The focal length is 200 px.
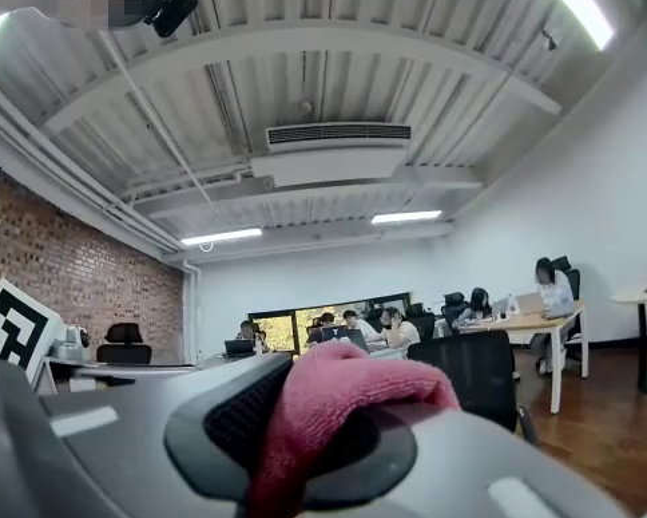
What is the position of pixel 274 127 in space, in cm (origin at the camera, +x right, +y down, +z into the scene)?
(-38.7, -110.9, 149.0)

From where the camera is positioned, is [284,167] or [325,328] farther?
[325,328]

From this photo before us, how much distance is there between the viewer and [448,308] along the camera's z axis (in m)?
2.602

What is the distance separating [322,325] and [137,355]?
7.257ft

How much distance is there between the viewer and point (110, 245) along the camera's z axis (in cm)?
178.3

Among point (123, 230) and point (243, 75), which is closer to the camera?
point (243, 75)

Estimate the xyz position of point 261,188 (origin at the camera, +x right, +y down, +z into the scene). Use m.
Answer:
(-0.728, -0.851, 2.250)

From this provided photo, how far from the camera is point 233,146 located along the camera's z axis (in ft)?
5.927

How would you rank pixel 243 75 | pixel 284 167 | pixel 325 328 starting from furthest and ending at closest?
pixel 325 328, pixel 284 167, pixel 243 75

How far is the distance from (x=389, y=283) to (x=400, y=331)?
2388 mm

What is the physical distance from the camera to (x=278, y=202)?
3.022 m

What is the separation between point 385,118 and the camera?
6.034ft

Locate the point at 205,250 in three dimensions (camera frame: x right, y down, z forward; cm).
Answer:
(-203.9, -14.1, 312.8)

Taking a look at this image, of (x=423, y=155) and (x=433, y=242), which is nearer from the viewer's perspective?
(x=423, y=155)

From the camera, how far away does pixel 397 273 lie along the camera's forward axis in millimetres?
4274

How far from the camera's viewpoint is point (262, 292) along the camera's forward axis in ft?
12.661

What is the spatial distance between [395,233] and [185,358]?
4.693 meters

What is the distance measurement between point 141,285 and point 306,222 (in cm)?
308.3

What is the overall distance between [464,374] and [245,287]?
12.416 ft

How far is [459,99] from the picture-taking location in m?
1.594

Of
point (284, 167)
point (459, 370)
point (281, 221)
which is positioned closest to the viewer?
point (459, 370)

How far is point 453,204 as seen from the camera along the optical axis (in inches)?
137.09

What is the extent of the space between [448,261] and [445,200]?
1247 mm
